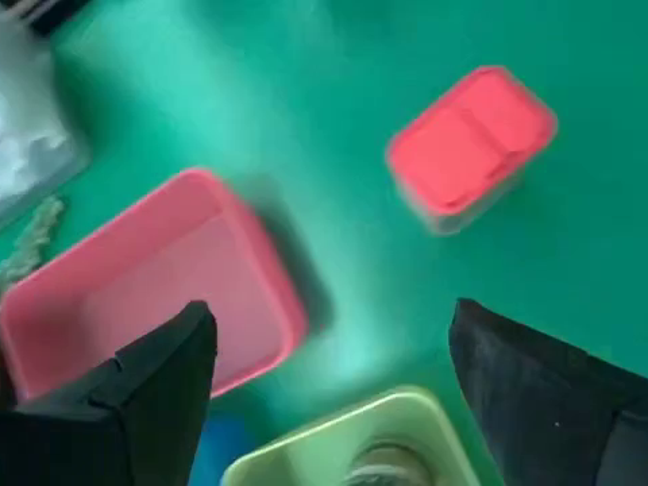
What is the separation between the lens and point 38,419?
0.041 meters

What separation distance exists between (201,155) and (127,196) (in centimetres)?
7.2

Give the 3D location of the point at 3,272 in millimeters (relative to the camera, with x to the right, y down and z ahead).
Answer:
(-261, 24, 334)

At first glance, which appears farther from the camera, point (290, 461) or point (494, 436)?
point (290, 461)

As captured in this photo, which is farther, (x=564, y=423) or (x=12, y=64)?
(x=12, y=64)

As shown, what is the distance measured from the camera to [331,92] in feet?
1.073

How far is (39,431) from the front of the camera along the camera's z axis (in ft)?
0.134

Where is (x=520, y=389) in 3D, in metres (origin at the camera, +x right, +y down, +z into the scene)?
(0.035, 0.026, 0.080)

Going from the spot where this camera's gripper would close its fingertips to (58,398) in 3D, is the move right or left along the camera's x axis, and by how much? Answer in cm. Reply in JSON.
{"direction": "left", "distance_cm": 3.9}

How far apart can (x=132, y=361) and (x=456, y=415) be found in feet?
0.854

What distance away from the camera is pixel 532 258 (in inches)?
11.27

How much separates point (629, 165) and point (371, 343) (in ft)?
0.638

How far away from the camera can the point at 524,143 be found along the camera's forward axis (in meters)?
0.196

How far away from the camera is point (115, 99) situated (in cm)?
36.4

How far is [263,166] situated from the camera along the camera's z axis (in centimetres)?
33.7

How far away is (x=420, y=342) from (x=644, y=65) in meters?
0.222

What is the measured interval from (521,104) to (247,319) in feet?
0.730

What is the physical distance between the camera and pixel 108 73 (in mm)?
368

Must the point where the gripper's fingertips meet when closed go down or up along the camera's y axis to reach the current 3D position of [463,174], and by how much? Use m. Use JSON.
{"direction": "up", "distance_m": 0.051}

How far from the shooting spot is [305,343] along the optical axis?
0.311 m

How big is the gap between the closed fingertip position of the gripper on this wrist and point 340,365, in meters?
0.205

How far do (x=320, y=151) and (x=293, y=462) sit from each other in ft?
0.733

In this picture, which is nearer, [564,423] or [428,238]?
[564,423]

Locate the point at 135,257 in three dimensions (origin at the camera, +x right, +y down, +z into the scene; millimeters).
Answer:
(-140, 10, 314)

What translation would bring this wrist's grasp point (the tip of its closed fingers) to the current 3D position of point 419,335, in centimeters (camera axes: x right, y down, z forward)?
(6.1, 4.1, 18.6)
